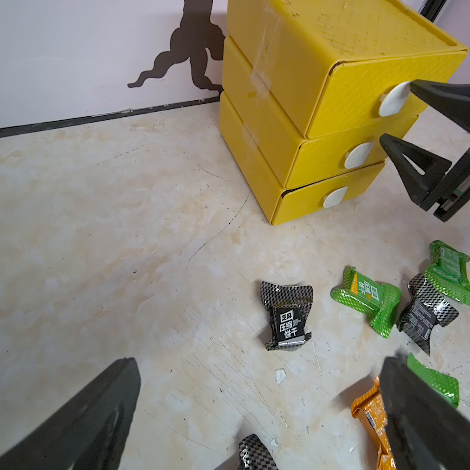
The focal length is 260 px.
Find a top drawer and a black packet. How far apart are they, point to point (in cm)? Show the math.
Top drawer: at (329, 53), depth: about 20.8 cm
Black packet: at (288, 300), depth: about 32.4 cm
Gap across the image: about 21.6 cm
Depth gap = 32.4 - 20.8 = 11.6 cm
Total distance = sqrt(gap across the image^2 + depth gap^2) = sqrt(21.6^2 + 11.6^2) = 24.5 cm
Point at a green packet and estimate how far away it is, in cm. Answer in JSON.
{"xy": [366, 296], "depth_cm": 33.3}
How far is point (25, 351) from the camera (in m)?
0.255
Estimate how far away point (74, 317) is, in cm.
27.8
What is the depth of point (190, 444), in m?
0.242
